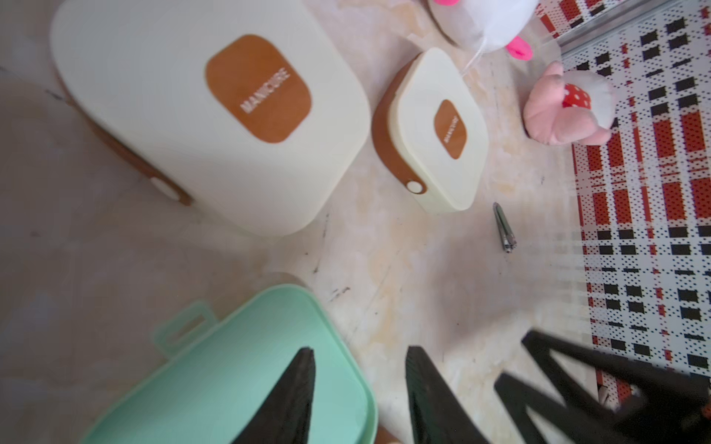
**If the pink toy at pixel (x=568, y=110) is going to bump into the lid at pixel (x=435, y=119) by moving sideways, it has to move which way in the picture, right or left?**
left

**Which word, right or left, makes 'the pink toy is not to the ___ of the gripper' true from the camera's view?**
left

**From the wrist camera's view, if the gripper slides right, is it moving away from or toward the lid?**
toward

